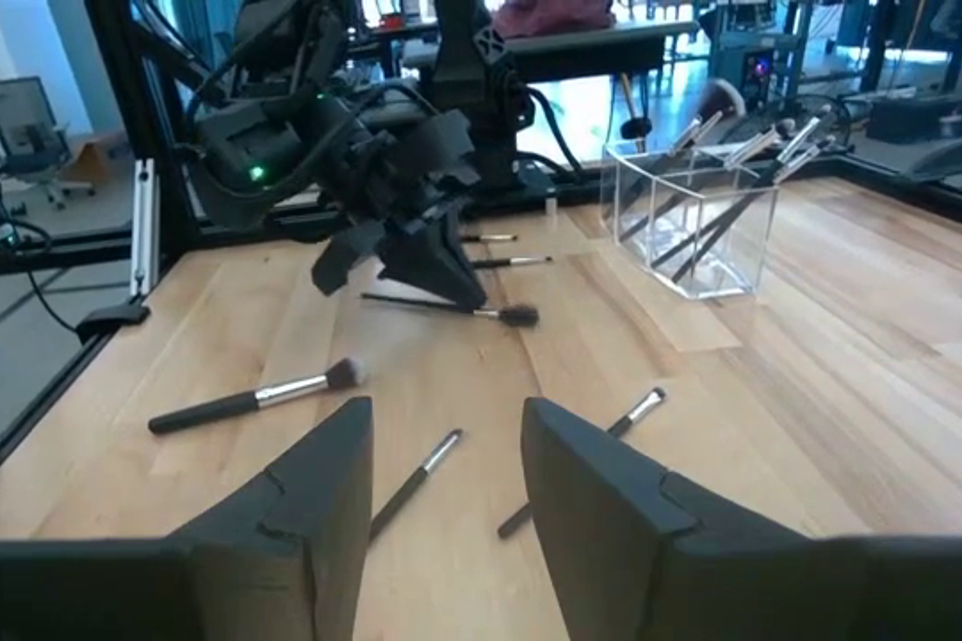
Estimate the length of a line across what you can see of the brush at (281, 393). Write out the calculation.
Real size: about 13.6 cm
Opposite edges: (154, 433), (363, 368)
Size in pixels = sqrt((363 - 154)^2 + (433 - 368)^2) = 219 px
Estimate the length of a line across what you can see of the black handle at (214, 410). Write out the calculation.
Real size: about 6.6 cm
Opposite edges: (150, 428), (255, 399)
Size in pixels = sqrt((255 - 150)^2 + (428 - 399)^2) = 109 px
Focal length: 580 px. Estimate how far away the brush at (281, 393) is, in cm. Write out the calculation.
Distance = focal length * real size / size in pixels = 580 * 13.6 / 219 = 36.0 cm
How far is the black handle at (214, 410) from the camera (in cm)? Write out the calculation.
Distance = focal length * real size / size in pixels = 580 * 6.6 / 109 = 35.1 cm
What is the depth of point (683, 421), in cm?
31.1
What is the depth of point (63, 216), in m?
3.698
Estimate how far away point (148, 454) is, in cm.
34.3
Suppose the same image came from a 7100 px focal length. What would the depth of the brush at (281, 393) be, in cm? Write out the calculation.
Distance = focal length * real size / size in pixels = 7100 * 13.6 / 219 = 440.9 cm
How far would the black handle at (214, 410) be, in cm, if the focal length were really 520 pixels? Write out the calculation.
Distance = focal length * real size / size in pixels = 520 * 6.6 / 109 = 31.5 cm
